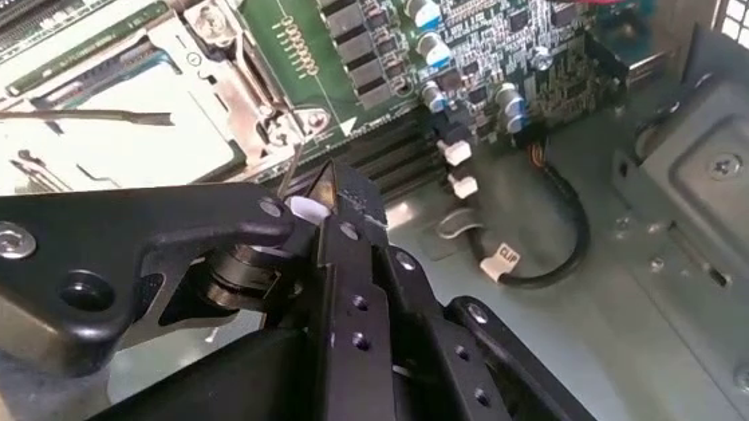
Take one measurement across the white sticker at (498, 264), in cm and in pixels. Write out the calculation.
Real size: about 1.3 cm
Endpoints: (488, 275), (513, 249)
Size in the image = sqrt((513 - 488)^2 + (275 - 249)^2) = 36 px
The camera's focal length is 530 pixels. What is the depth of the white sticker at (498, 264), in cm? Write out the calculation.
Depth = focal length * real size / size in the image = 530 * 1.3 / 36 = 19.1 cm
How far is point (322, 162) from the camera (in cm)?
19.9
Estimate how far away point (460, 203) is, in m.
0.22
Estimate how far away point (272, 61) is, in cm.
16.3
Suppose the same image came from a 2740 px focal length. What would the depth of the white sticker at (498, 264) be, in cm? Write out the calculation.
Depth = focal length * real size / size in the image = 2740 * 1.3 / 36 = 98.9 cm
